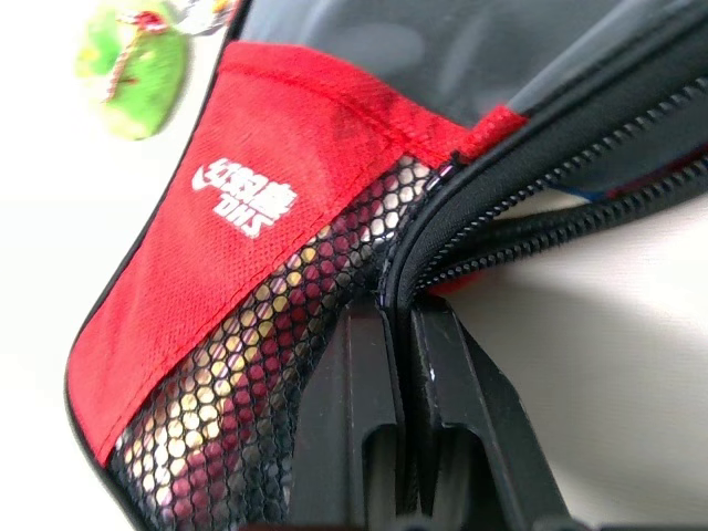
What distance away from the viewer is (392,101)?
100 mm

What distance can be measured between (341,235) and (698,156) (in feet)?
0.218

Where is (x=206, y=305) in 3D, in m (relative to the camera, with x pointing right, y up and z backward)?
(-0.035, -0.010, -0.107)

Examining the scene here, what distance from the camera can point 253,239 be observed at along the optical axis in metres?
0.105

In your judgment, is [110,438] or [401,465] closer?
[401,465]

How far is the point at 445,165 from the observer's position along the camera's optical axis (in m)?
0.078

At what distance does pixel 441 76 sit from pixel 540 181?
0.046 m

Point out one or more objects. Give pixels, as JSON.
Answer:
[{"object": "mesh pocket", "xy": [264, 365]}]

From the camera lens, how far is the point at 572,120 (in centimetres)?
6.7

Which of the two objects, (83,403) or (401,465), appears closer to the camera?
(401,465)

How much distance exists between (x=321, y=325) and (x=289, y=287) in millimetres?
11

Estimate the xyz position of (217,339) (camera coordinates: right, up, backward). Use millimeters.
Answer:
(-31, -18, -104)

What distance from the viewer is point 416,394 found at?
0.070 metres

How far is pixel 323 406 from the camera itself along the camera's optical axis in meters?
0.064

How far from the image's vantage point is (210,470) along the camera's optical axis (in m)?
0.099

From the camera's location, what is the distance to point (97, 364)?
136 mm

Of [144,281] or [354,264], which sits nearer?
[354,264]
